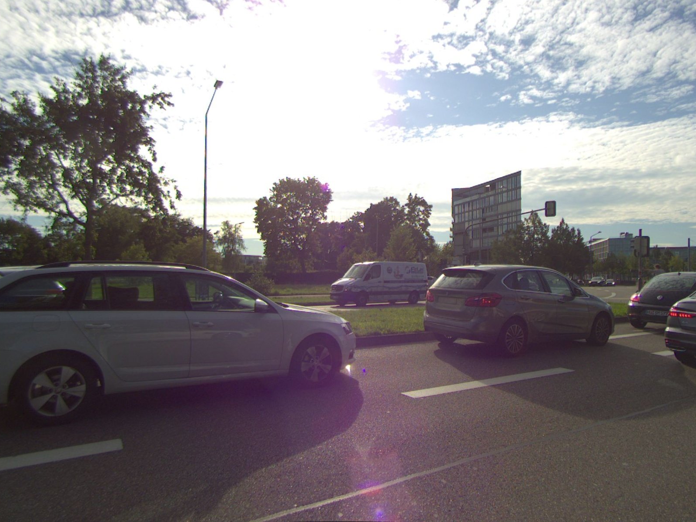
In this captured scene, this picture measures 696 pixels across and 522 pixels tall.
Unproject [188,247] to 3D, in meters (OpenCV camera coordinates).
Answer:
(-29.62, -2.37, 79.24)

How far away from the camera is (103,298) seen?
472cm

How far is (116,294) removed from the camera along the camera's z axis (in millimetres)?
4900

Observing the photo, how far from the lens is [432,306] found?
790cm

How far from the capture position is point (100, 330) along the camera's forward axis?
408cm

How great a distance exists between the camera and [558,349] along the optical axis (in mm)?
7834

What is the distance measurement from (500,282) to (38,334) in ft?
25.6

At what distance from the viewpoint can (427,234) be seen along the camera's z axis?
7332cm

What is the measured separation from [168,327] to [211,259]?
259 feet

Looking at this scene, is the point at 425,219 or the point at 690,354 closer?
the point at 690,354

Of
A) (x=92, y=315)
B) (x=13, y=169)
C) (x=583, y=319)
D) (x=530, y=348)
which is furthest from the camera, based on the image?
(x=13, y=169)

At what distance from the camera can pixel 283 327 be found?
511cm

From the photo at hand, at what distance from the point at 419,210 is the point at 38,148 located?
62403 mm

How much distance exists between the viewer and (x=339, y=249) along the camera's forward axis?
3010 inches

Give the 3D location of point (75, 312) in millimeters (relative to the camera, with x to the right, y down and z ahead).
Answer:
(-2588, 471, 4041)

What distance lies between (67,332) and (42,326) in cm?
20

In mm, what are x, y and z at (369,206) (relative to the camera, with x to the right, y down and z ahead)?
(4063, -9635, 79688)

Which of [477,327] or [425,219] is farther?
[425,219]

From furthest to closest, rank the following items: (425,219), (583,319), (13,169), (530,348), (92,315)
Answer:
1. (425,219)
2. (13,169)
3. (583,319)
4. (530,348)
5. (92,315)

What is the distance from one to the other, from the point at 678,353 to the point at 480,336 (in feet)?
9.42

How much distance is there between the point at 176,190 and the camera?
2283 centimetres

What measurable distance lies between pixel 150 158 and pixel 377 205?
60.7m

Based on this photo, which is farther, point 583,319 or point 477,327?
point 583,319
